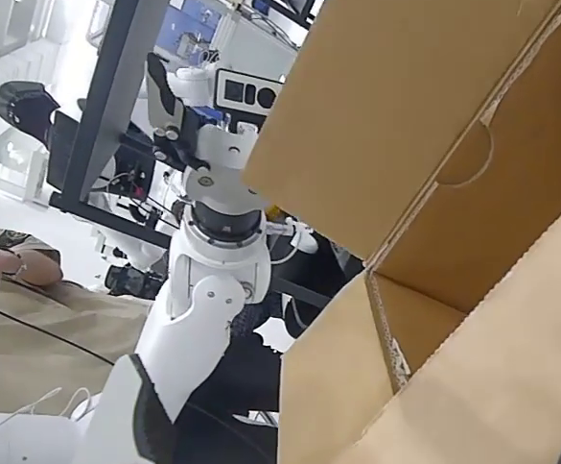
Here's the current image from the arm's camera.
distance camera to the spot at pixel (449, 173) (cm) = 32.2
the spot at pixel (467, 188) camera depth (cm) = 32.7
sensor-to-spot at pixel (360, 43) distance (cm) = 31.2
